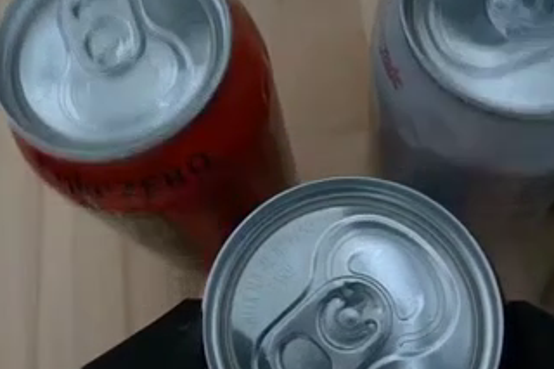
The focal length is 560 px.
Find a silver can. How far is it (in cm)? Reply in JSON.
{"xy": [354, 291], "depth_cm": 10.7}
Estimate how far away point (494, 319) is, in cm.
10.1
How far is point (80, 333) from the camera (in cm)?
23.1
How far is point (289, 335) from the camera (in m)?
0.105
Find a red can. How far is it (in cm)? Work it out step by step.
Location: (134, 80)
Edges: (56, 186), (239, 2)
Span in pixels = √((239 - 56)² + (186 - 2)²) = 260 px
Real span ≈ 5.9 cm
Distance = focal length · real span / span in pixels = 560 · 5.9 / 260 = 12.7 cm
